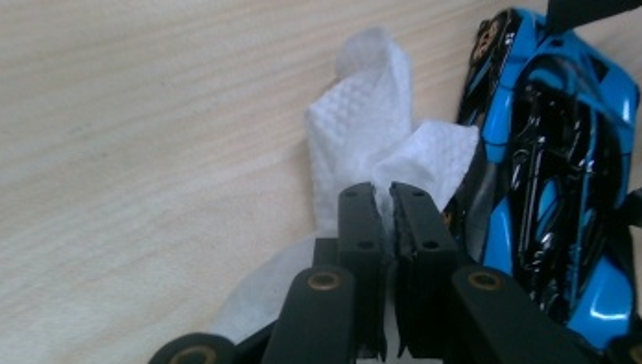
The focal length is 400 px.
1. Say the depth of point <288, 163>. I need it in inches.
About 5.4 in
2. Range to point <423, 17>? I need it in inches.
About 7.0 in
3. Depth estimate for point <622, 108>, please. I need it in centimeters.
About 15.2 cm
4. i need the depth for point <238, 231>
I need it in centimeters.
About 12.5 cm
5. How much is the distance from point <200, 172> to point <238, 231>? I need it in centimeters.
About 2.3 cm
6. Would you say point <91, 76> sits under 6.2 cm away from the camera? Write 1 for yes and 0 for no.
0
